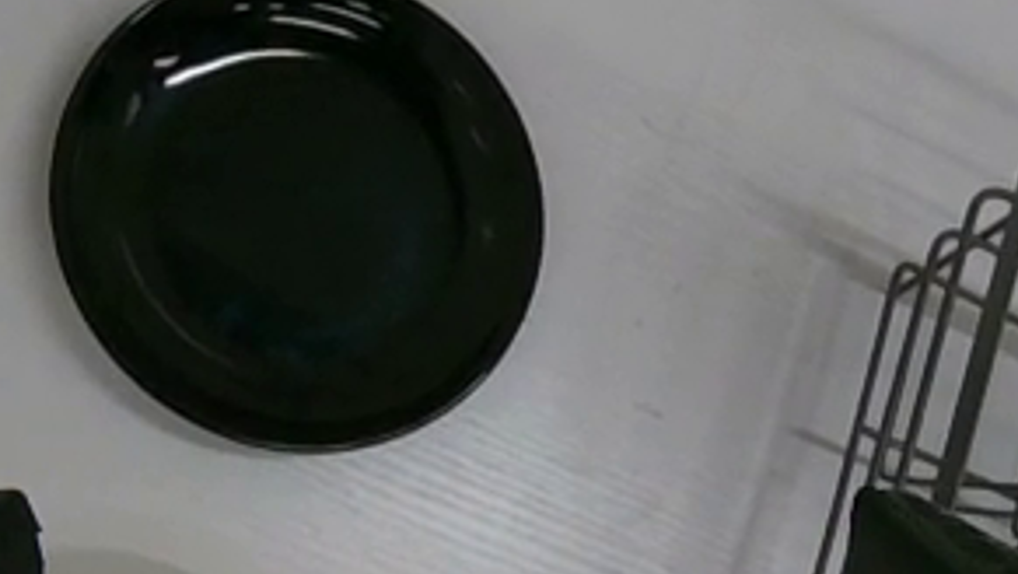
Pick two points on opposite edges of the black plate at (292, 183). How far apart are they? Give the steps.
Actual size ≈ 15.0 cm
Opposite edges: (54, 208), (540, 208)
Apparent size = 540 − 54 = 486 px
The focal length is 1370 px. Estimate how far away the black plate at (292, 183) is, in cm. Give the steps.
Distance from the camera = focal length × actual size / apparent size = 1370 × 15.0 / 486 = 42.3 cm
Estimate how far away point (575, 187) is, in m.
0.462
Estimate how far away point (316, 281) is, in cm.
42.1
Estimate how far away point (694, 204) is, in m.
0.476
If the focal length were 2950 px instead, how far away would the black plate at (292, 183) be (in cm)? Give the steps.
Distance from the camera = focal length × actual size / apparent size = 2950 × 15.0 / 486 = 91.0 cm
